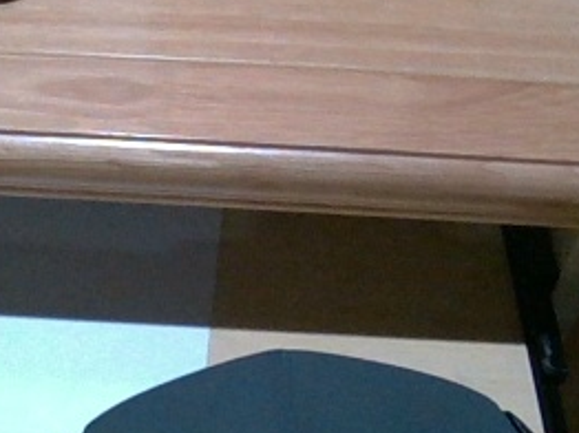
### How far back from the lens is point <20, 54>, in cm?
Approximately 29.3 cm.

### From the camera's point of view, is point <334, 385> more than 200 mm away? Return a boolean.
False

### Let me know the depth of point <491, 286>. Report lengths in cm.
Depth: 33.7 cm.

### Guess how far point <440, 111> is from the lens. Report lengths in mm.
285 mm, roughly.

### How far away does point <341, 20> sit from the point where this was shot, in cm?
The camera is 32.1 cm from point <341, 20>.

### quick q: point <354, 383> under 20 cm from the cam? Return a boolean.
True

